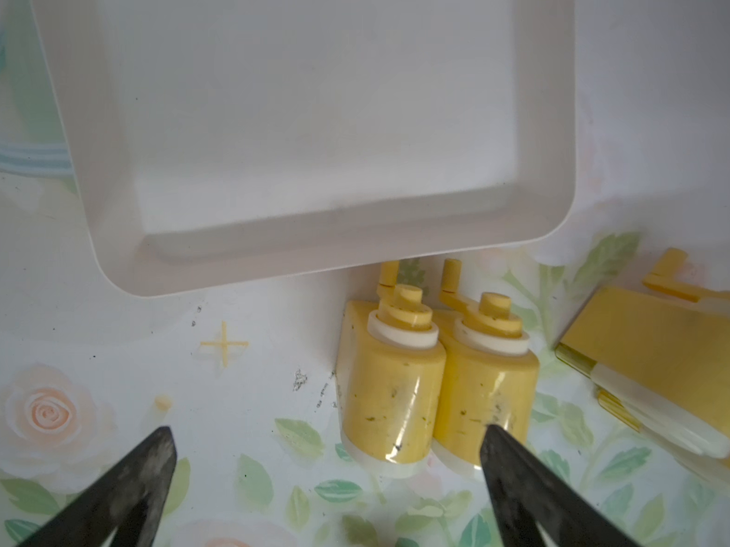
To point straight at the white storage tray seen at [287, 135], the robot's hand shifts in its camera picture up.
The horizontal offset in the image from the tool tip to the white storage tray is 1 inch to the left.
Along the tool axis, the yellow bottle-shaped plastic pencil sharpener seen at [392, 355] sits beyond the tool tip by 2 inches.
Along the gripper's pointing direction, the white storage tray lies ahead of the fingertips by 6 inches.
